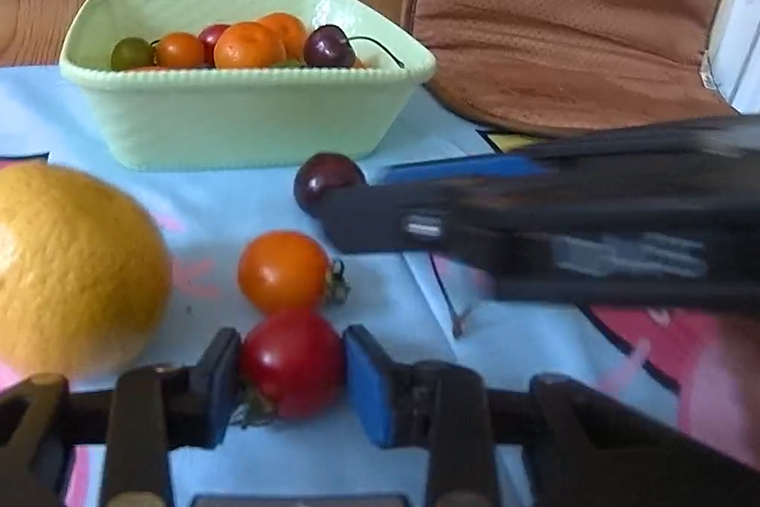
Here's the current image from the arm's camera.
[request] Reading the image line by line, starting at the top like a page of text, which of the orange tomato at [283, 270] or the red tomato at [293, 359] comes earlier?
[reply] The orange tomato
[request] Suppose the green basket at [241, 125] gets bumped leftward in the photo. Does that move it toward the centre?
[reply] No
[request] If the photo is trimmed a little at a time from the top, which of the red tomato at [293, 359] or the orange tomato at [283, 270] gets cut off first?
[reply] The orange tomato
